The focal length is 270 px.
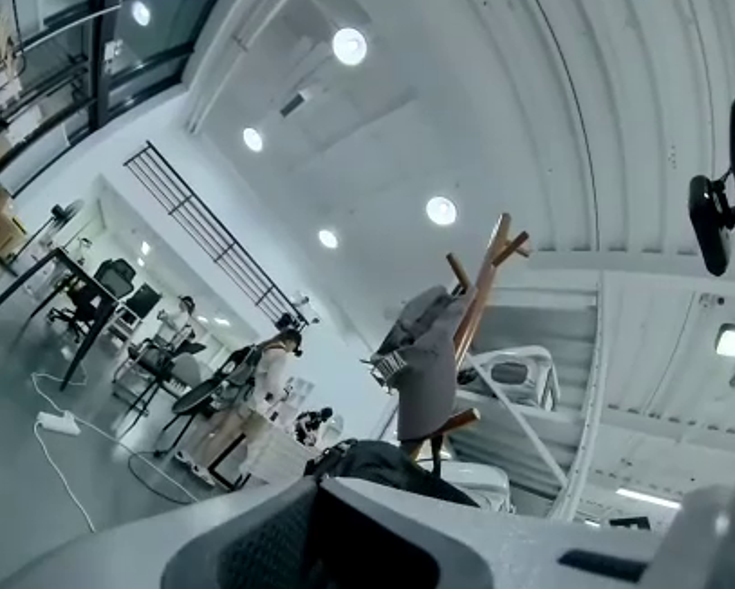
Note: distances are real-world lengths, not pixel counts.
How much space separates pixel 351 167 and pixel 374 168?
1.452 feet

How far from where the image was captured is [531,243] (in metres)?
1.890

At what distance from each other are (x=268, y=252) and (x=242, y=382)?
4910 mm

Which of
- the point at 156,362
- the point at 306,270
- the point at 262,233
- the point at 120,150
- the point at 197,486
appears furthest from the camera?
the point at 306,270

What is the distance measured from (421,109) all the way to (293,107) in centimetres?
201.6

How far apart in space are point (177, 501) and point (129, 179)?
5.676 meters

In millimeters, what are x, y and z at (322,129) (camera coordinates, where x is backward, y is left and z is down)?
(-4369, 661, -2826)

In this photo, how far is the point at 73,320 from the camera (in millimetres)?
2049

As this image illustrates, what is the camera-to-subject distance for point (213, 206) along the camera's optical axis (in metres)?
5.229

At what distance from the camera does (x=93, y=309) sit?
6.999ft

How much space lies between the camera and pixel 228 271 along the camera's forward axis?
547.4cm

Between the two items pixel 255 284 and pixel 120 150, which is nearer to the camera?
pixel 120 150

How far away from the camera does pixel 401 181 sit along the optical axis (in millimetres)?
4495

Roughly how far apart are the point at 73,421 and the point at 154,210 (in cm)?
497.3

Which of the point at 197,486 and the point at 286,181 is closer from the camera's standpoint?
the point at 197,486

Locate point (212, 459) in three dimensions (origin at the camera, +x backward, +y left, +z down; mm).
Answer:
(-1653, 1198, 1292)

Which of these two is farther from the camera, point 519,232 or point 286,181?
point 286,181

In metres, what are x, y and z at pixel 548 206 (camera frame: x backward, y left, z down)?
(-1.662, -1.162, -0.584)

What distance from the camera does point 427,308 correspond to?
45.7 cm

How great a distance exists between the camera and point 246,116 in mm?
4531

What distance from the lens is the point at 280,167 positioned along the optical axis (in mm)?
5221

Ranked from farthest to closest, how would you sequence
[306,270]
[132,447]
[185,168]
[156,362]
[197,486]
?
[306,270] > [185,168] > [156,362] > [197,486] > [132,447]

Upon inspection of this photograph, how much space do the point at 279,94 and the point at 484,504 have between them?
5.482m
